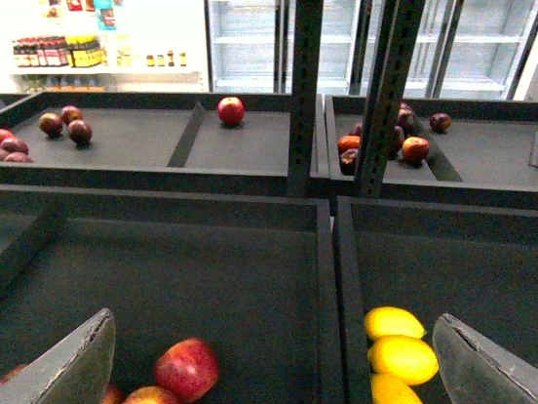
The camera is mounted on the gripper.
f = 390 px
Width of the red apple @ (185, 369) please. A rough figure will do.
Answer: 8 cm
the divider @ (334, 294) or the red apple @ (185, 369) nearer to camera
Answer: the red apple
